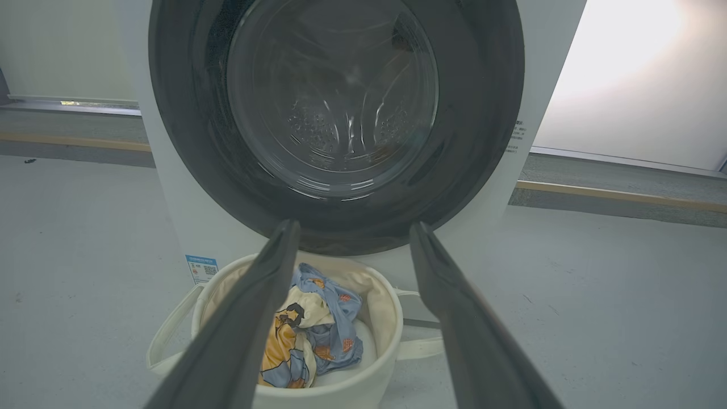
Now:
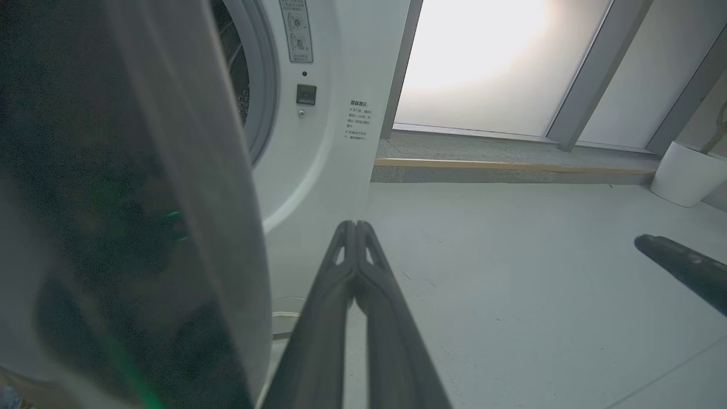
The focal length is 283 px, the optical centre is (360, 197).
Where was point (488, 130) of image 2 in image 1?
[639, 159]
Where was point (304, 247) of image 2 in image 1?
[444, 241]
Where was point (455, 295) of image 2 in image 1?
[583, 329]
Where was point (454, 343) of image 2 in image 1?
[578, 374]
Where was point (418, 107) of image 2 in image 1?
[551, 129]
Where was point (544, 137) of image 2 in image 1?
[717, 172]
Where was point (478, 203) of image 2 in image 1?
[620, 239]
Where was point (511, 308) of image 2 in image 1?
[652, 357]
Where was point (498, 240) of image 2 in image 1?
[643, 283]
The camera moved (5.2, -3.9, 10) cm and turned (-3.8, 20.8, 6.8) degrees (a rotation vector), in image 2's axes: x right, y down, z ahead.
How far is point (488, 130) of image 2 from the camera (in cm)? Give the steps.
Same point in image 1: (639, 159)
Lens distortion: too large to triangulate
Depth by eye ≈ 160.2 cm
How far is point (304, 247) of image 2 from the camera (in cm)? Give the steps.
Same point in image 1: (444, 241)
Lens distortion: small
Corrected for the turn = (444, 241) rotated by (3.8, -20.8, -6.8) degrees = (342, 217)
Parallax in x = 342 - 304 = 38 px
Pixels from centre = 342 - 360 = -18 px
Depth = (focal length × move right - pixels from centre × move ahead) / parallax = (283 × 5.2 - (-18) × 10) / 38 = (1471.6 - (-180)) / 38 = 1651.6 / 38 = 43.5 cm
